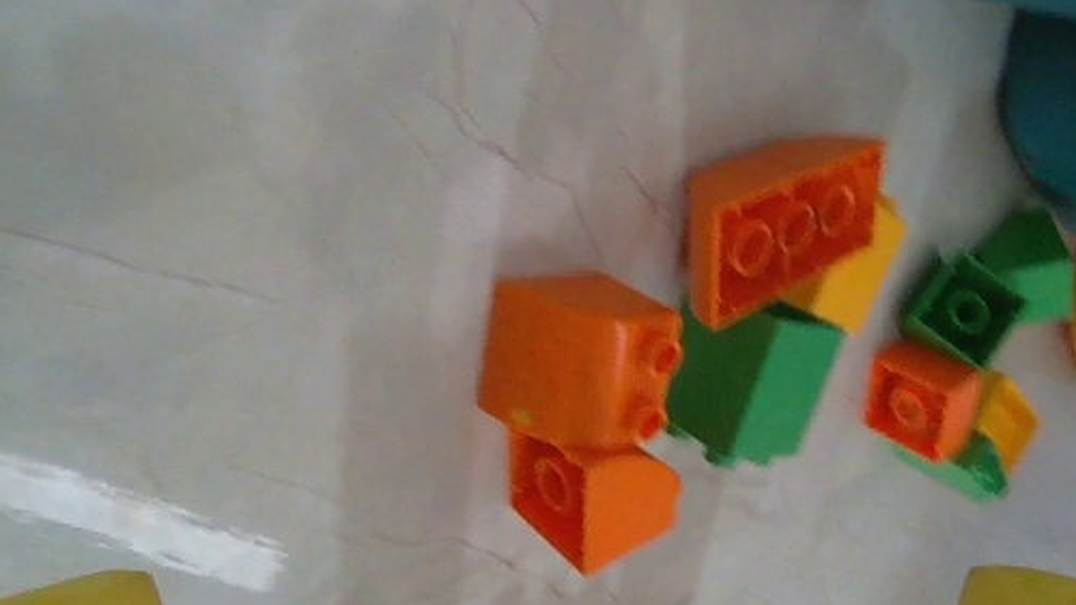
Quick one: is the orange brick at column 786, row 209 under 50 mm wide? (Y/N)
Y
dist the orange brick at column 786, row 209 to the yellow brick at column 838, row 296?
53 mm or so.
